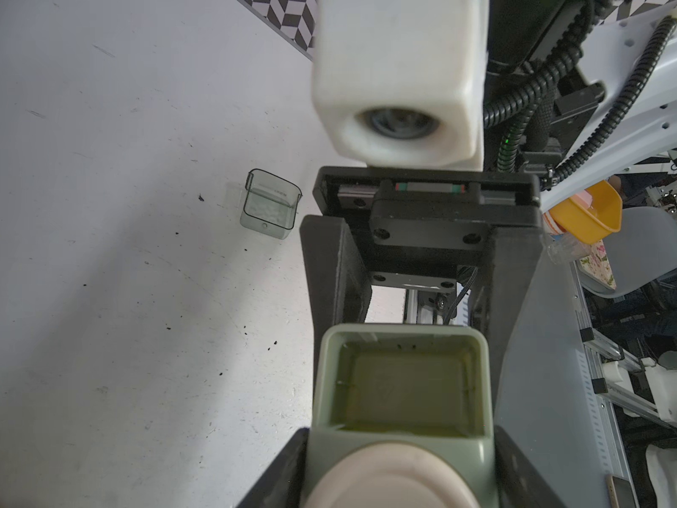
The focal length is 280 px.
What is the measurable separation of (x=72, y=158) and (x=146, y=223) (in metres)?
0.07

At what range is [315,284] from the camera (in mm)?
118

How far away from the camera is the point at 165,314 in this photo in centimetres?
26.3

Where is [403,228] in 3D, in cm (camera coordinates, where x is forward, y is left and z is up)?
(11.6, -2.8, 1.0)

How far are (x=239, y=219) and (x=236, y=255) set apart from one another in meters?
0.04

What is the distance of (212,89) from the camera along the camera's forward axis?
390 millimetres

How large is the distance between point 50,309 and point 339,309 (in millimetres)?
238

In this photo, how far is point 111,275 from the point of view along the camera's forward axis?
0.850 feet

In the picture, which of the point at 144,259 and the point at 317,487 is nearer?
the point at 317,487

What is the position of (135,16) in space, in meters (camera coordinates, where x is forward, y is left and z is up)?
(0.383, 0.232, 0.259)

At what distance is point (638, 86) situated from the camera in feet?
0.52

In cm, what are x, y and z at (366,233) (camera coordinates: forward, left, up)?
(13.3, -1.4, 0.9)

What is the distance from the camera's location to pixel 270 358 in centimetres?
28.5

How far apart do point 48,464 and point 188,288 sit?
0.430ft

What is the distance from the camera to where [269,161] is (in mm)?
384

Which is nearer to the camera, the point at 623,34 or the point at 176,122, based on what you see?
the point at 623,34

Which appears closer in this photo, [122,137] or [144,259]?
[144,259]

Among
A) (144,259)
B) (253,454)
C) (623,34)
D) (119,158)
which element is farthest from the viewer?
(119,158)

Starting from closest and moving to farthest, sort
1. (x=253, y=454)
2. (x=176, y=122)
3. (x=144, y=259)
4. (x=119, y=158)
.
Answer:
(x=253, y=454), (x=144, y=259), (x=119, y=158), (x=176, y=122)

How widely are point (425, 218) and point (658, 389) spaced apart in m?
1.04

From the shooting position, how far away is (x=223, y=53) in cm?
42.6

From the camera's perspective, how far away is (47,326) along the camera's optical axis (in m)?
0.23

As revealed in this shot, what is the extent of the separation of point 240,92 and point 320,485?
0.44 meters
